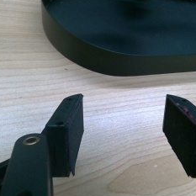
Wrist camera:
So how far away from us is the spot at pixel (144, 131) in this picture? (in mm)
=> ~151 millimeters.
What's the distance to the black oval tray @ (139, 65) from the camera position? (in mm)
=> ~165 millimeters.
How far is the spot at pixel (181, 53) from me, looking through this camera? (in mm)
=> ~213 millimeters.
